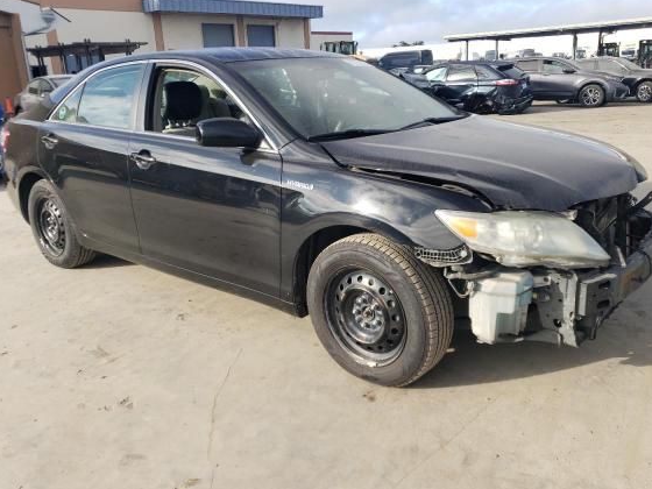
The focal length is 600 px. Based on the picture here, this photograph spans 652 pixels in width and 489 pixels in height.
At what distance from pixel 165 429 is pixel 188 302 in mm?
1473

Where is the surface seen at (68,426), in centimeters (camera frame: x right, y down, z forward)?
(-124, 87, 287)

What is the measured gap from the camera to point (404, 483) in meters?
2.40

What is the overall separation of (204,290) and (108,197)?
939 millimetres

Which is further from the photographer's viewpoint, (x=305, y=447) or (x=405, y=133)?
(x=405, y=133)

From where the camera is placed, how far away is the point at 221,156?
11.1 feet

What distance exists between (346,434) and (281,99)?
183 centimetres

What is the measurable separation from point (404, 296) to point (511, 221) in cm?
58

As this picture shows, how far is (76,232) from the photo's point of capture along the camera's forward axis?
15.2 ft

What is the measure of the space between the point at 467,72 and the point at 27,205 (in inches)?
534

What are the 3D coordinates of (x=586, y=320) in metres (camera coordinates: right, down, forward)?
(1.15, 0.34, 2.63)

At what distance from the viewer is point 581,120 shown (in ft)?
47.5

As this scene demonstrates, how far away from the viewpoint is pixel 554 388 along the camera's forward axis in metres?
2.97

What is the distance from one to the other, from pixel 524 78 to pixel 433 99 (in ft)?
44.6

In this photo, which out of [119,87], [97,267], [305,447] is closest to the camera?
[305,447]

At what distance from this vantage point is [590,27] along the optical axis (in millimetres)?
40168

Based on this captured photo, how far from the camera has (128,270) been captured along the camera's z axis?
4897 mm

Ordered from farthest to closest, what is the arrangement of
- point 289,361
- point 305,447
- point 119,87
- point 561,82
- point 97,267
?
point 561,82, point 97,267, point 119,87, point 289,361, point 305,447

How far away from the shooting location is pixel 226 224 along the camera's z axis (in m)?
3.40

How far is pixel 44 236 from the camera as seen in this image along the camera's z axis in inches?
199

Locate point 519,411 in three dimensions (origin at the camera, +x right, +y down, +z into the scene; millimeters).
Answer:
(911, 785, 2808)

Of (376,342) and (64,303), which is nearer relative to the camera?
(376,342)

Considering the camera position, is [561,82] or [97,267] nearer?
[97,267]
